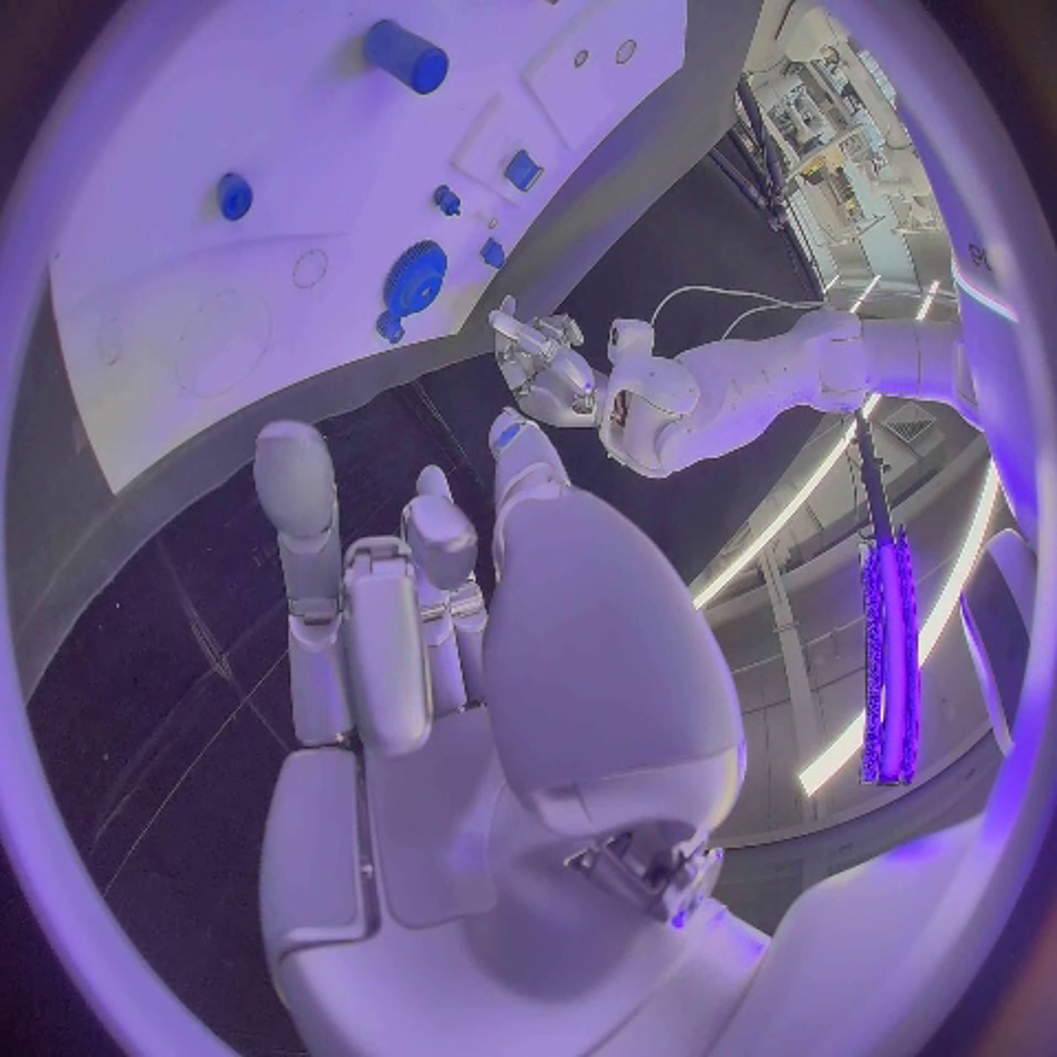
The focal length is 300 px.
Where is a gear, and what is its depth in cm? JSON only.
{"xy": [415, 278], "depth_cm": 19.5}
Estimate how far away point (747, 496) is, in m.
1.049
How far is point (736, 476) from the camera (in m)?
1.025
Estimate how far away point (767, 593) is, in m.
1.999
